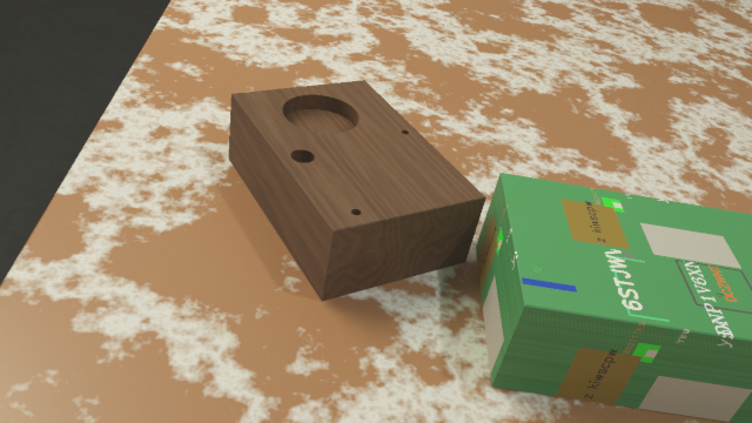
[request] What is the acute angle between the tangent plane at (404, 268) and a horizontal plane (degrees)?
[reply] 90
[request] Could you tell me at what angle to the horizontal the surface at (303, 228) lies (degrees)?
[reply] 90
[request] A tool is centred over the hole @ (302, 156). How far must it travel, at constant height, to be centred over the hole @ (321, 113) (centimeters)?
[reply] 6
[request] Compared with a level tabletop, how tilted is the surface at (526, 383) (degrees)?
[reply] 90
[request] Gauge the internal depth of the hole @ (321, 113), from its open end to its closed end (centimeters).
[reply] 1
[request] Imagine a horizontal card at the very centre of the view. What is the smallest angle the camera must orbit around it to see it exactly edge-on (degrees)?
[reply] 36
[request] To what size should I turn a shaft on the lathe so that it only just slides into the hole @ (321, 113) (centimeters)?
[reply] 5
